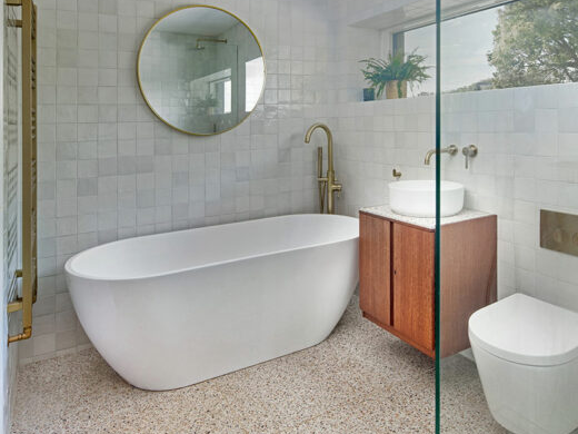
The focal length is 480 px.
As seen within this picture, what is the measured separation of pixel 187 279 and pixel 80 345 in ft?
3.73

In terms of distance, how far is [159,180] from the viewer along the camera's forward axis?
3.09m

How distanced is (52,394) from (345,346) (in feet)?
5.07

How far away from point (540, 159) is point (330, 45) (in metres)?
2.94

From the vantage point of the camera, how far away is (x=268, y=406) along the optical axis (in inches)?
90.5

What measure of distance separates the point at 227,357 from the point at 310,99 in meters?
1.93

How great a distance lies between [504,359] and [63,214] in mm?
2625

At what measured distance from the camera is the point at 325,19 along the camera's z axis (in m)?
3.51

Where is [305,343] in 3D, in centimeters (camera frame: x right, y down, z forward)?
(10, 73, 281)

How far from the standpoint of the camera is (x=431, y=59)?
2975mm

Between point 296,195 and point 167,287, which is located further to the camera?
point 296,195

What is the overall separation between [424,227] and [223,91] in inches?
66.2

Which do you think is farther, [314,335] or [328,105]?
[328,105]

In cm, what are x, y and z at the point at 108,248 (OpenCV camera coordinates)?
(-104, 18, 284)

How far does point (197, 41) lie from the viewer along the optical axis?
3.10 m

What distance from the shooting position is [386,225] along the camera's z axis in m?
2.58

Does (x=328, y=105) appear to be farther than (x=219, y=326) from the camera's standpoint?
Yes

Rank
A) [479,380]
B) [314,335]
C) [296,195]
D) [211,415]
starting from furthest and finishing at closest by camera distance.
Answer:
[296,195] > [314,335] > [211,415] > [479,380]

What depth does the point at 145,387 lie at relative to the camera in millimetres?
2467

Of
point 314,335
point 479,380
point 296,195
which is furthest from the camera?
point 296,195

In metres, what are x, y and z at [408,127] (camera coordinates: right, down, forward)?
(0.76, -0.57, 2.94)

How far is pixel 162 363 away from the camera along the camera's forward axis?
2381mm

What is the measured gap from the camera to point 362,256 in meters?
2.79
